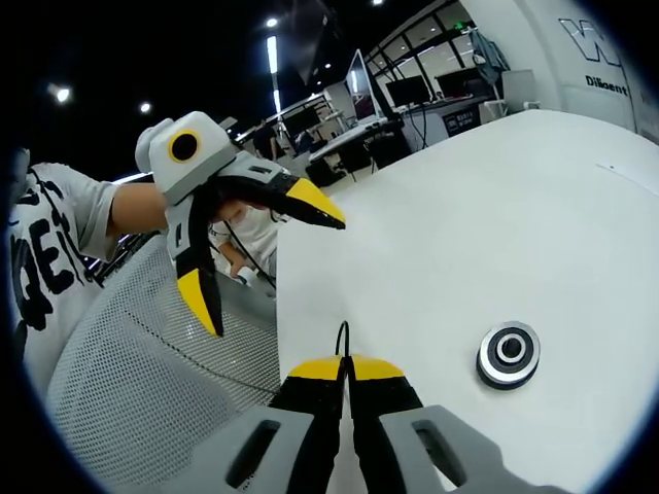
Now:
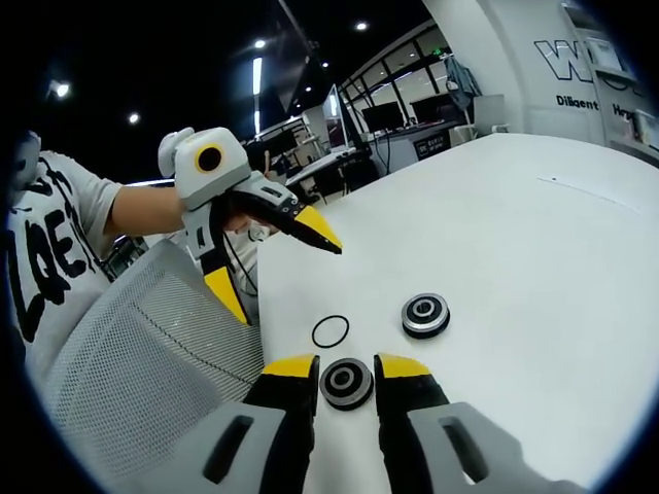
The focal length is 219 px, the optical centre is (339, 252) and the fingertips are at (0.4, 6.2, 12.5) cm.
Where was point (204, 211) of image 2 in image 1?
[186, 204]
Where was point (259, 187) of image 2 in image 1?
[247, 168]
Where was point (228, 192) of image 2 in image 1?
[212, 180]
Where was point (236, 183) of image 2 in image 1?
[220, 168]
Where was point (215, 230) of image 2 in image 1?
[196, 224]
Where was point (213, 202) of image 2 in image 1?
[195, 193]
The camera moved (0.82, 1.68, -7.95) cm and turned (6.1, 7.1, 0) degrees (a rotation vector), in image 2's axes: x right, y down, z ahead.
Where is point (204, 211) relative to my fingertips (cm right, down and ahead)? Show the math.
In image 1: (186, 204)
Lens distortion: too large to triangulate
Estimated depth ≈ 17.6 cm
Right of the camera ≈ -12.8 cm
Down from the camera ≈ -3.9 cm
From the fingertips = (right, down, depth) - fingertips = (-12.8, -3.9, 17.6) - (0.4, 6.2, 12.5) = (-13.2, -10.1, 5.1) cm
Would closing now pinch that exact spot? no
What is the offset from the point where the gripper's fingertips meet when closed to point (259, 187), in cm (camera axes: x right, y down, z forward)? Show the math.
In image 1: (247, 168)
Lens distortion: large, but it mostly cancels out here
Corrected for the turn = (247, 168) rotated by (-6.1, -7.1, 0) degrees = (217, 190)
Shift in x = 217 - 259 = -42 px
Pixels from centre = 217 - 339 = -122 px
Depth = (focal length * move right - pixels from centre * move ahead) / shift = (219 * 0.82 - (-122) * (-7.95)) / (-42) = (179.58 - 969.9) / (-42) = -790.32 / (-42) = 18.8 cm
Right of the camera ≈ -7.4 cm
Down from the camera ≈ -6.1 cm
From the fingertips = (right, down, depth) - fingertips = (-7.4, -6.1, 18.8) - (0.4, 6.2, 12.5) = (-7.8, -12.3, 6.3) cm
Would closing now pinch that exact spot? no
